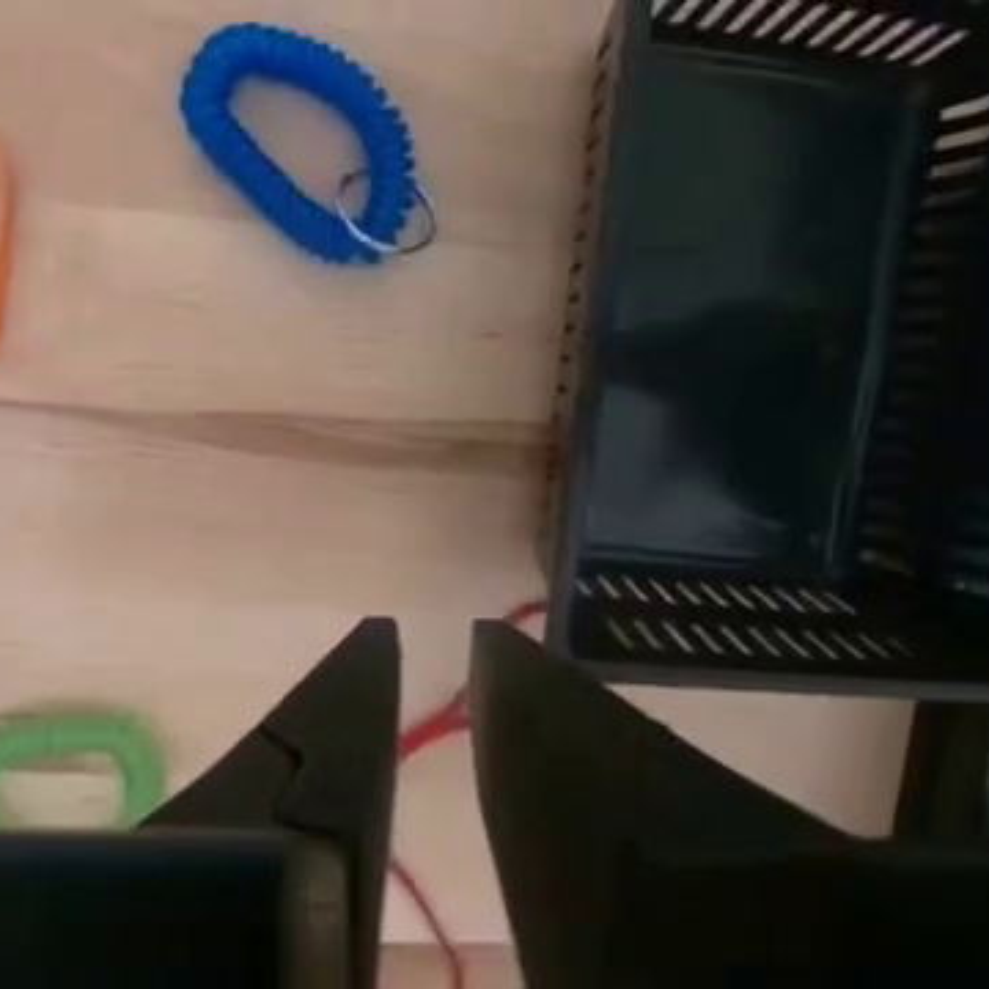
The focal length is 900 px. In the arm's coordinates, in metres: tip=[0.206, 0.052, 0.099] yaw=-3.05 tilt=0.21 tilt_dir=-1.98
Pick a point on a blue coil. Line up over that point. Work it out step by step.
Blue coil: pixel (303, 138)
Spot straight below the gripper: (360, 496)
Gap right in the picture ≈ -0.013 m
Gap up in the picture ≈ 0.085 m
Picture right, in the arm's axes = (cos(yaw), sin(yaw)) = (cos(-3.05), sin(-3.05)) = (-0.996, -0.091)
Picture up, in the arm's axes = (-sin(yaw), cos(yaw)) = (0.091, -0.996)
Move = gap right * picture right + gap up * picture up = -0.013 * (-0.996, -0.091) + 0.085 * (0.091, -0.996) = (0.021, -0.083) m
Goal = tip + move = (0.206, 0.052) + (0.021, -0.083) = (0.227, -0.031) m
Length of the move = sqrt(0.021^2 + (-0.083)^2) = 0.086 m
Already lined up (within 0.02 m)? 0.086 >= 0.02, so no
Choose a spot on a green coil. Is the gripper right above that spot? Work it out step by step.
Green coil: pixel (53, 765)
Spot straight below the gripper: (360, 496)
Gap right in the picture ≈ -0.076 m
Gap up in the picture ≈ -0.066 m
Picture right, in the arm's axes = (cos(yaw), sin(yaw)) = (cos(-3.05), sin(-3.05)) = (-0.996, -0.091)
Picture up, in the arm's axes = (-sin(yaw), cos(yaw)) = (0.091, -0.996)
Move = gap right * picture right + gap up * picture up = -0.076 * (-0.996, -0.091) + (-0.066) * (0.091, -0.996) = (0.070, 0.073) m
Goal = tip + move = (0.206, 0.052) + (0.070, 0.073) = (0.276, 0.125) m
Length of the move = sqrt(0.070^2 + 0.073^2) = 0.101 m
Lined up (within 0.02 m)? 0.101 >= 0.02, so no
